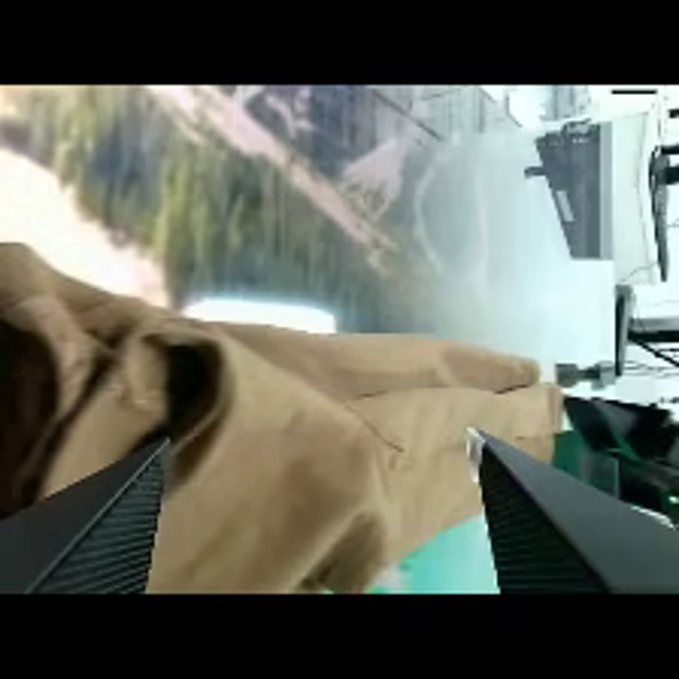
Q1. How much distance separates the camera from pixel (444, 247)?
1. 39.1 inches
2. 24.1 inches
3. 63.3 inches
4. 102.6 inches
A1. 2. 24.1 inches

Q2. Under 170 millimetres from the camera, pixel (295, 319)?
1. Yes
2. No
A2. 2. No

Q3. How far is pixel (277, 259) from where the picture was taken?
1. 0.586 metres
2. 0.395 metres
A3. 2. 0.395 metres

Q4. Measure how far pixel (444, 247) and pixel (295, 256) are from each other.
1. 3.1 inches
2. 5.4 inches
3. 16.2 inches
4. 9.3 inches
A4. 4. 9.3 inches

